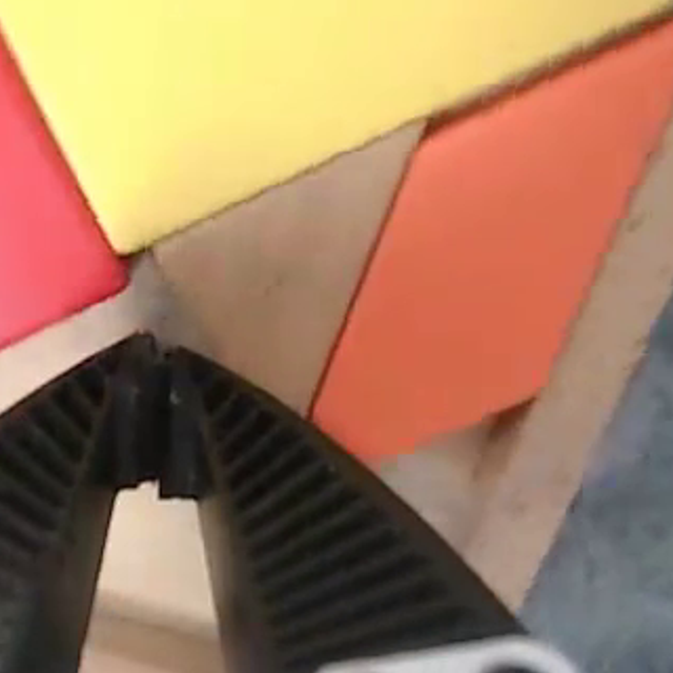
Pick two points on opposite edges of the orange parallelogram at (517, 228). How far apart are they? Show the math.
Actual size ≈ 2.5 cm
Opposite edges: (404, 175), (598, 266)
Size in pixels = √((598 - 404)² + (266 - 175)²) = 214 px
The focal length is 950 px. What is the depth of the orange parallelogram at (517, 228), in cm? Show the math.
Depth = focal length × actual size / size in pixels = 950 × 2.5 / 214 = 11.1 cm
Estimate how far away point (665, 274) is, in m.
0.113
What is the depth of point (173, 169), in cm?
11.2
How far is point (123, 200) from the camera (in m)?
0.113
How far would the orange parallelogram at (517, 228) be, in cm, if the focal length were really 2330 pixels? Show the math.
Depth = focal length × actual size / size in pixels = 2330 × 2.5 / 214 = 27.2 cm
